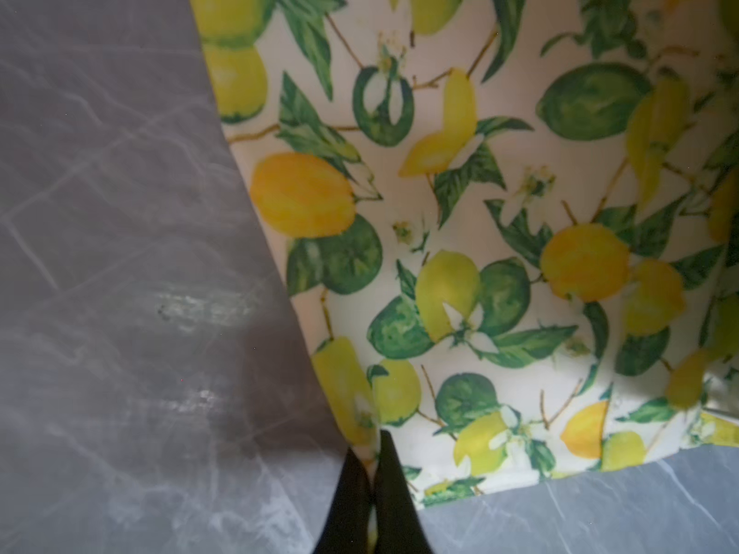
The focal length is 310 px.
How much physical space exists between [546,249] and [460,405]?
0.056 m

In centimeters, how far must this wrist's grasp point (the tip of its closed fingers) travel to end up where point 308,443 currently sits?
2.1

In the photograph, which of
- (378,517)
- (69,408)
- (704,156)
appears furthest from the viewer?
(704,156)

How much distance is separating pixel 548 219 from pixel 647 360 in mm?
69

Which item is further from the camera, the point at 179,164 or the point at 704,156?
the point at 704,156

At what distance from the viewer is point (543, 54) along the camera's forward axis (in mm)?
90

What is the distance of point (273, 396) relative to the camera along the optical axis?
96 mm

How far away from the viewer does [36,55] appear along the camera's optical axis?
71 mm

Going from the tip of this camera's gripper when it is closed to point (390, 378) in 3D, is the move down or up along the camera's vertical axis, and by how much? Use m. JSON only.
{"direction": "up", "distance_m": 0.019}

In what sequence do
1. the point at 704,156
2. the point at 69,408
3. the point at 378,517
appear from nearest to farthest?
the point at 378,517
the point at 69,408
the point at 704,156

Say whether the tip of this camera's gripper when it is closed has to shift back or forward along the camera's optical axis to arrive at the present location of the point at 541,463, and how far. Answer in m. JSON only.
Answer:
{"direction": "forward", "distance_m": 0.023}

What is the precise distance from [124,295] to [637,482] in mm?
203

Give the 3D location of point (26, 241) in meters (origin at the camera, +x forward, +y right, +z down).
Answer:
(0.077, -0.084, -0.008)

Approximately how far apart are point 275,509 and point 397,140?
0.377 feet

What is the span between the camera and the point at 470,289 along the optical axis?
0.325 ft

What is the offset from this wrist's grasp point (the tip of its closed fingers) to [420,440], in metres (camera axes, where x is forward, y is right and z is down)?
(0.010, 0.017, 0.002)

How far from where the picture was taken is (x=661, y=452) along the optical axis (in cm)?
12.9

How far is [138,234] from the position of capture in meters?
0.081

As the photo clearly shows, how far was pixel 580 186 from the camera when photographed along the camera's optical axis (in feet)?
0.327

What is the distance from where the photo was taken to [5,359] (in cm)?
8.1

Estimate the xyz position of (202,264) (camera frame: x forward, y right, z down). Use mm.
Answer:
(85, -46, -3)

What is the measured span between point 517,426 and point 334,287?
0.081 m

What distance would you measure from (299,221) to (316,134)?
2.2 cm

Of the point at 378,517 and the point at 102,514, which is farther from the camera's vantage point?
the point at 102,514

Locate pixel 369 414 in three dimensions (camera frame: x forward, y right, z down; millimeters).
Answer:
(94, 0, 39)

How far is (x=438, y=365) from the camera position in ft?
0.333
